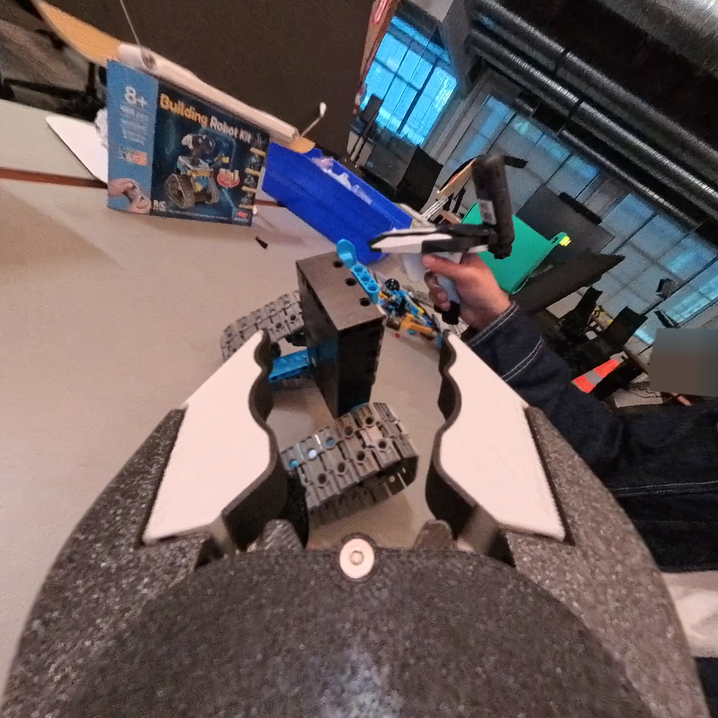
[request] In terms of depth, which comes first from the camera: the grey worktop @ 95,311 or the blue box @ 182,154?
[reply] The grey worktop
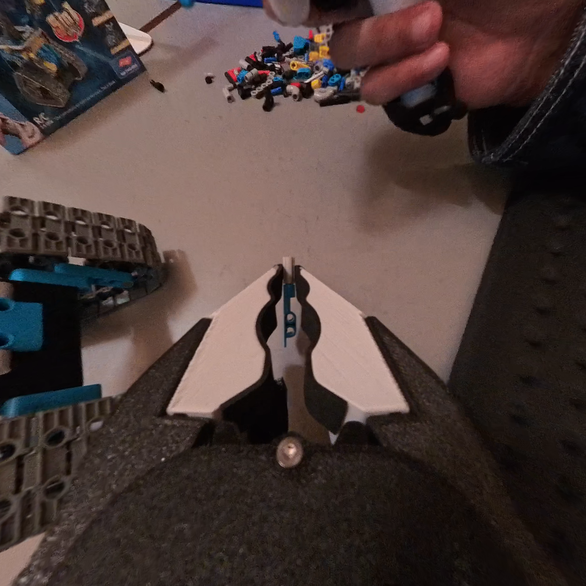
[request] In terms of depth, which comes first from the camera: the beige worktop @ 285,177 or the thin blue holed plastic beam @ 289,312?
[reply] The thin blue holed plastic beam
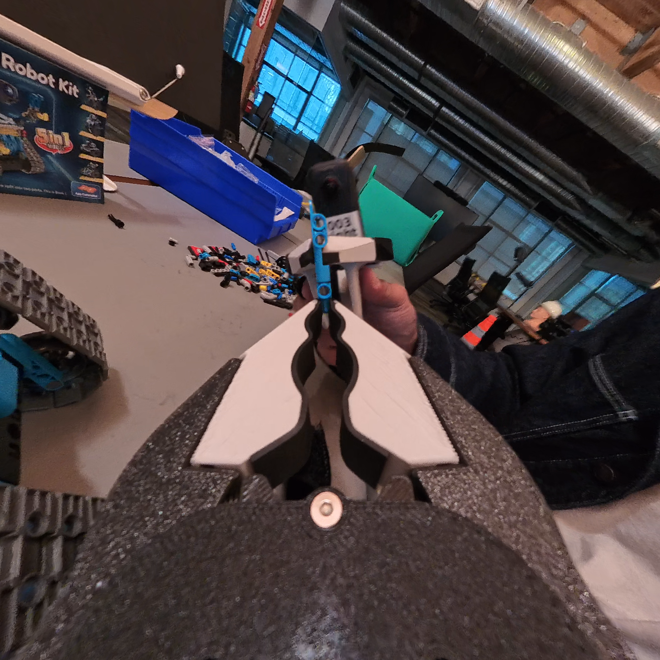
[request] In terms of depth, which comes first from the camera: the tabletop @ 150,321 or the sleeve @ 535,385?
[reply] The tabletop
